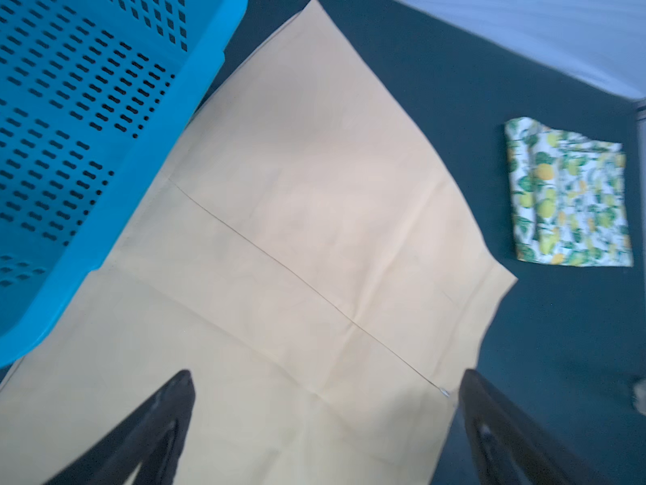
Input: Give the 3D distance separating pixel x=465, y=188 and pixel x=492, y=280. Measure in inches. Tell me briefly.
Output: 4.6 inches
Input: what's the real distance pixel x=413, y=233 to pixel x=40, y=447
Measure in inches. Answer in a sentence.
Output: I get 14.8 inches.
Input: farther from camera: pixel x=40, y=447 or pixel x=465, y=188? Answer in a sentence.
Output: Pixel x=465, y=188 is farther.
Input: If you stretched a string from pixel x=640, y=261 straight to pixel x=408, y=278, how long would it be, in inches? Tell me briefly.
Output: 18.2 inches or so.
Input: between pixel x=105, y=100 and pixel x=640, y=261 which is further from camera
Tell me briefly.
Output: Looks like pixel x=640, y=261.
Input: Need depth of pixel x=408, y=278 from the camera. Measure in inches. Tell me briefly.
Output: 12.4 inches.
